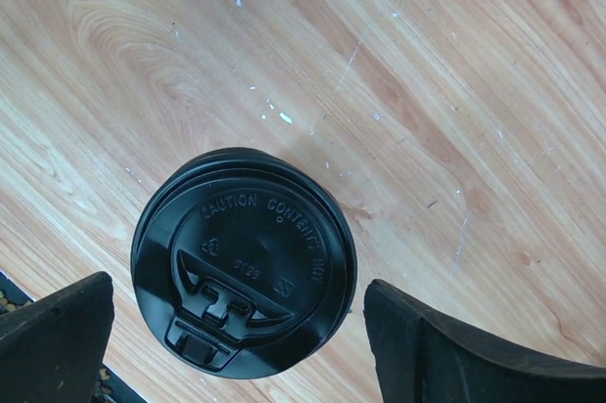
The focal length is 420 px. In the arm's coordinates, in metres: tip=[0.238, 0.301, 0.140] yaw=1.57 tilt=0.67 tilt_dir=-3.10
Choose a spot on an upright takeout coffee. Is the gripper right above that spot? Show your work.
Upright takeout coffee: pixel (243, 263)
Where the gripper would land: (238, 277)
Error right in the picture: about 0.002 m
Error up in the picture: about 0.005 m
Picture right, in the arm's axes = (cos(yaw), sin(yaw)) = (cos(1.57), sin(1.57)) = (0.001, 1.000)
Picture up, in the arm's axes = (-sin(yaw), cos(yaw)) = (-1.000, 0.001)
Move = error right * picture right + error up * picture up = 0.002 * (0.001, 1.000) + 0.005 * (-1.000, 0.001) = (-0.005, 0.002) m
New position = tip + move = (0.238, 0.301) + (-0.005, 0.002) = (0.233, 0.303) m
Distance to move = sqrt((-0.005)^2 + 0.002^2) = 0.005 m
Lined up (within 0.02 m)? 0.005 < 0.02, so yes
